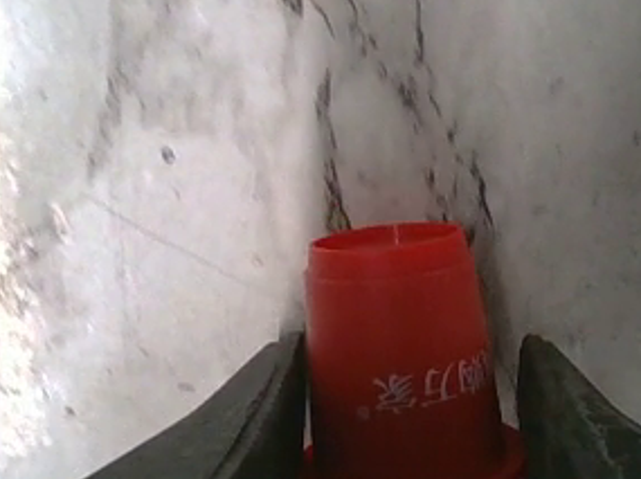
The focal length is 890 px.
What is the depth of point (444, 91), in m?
0.140
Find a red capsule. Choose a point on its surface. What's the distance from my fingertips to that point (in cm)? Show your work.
Where the fingertips would meet: at (391, 368), depth ≈ 14.9 cm
Red capsule: at (394, 313), depth ≈ 12.6 cm
Ahead = object depth − fingertip depth = 12.6 − 14.9 = -2.3 cm
Right of the fingertips ≈ 0.1 cm
Down from the fingertips ≈ -1.1 cm
Distance = √(ahead² + right² + down²) = √((-2.3)² + 0.1² + (-1.1)²) = 2.6 cm
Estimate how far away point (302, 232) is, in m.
0.145
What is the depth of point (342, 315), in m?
0.128
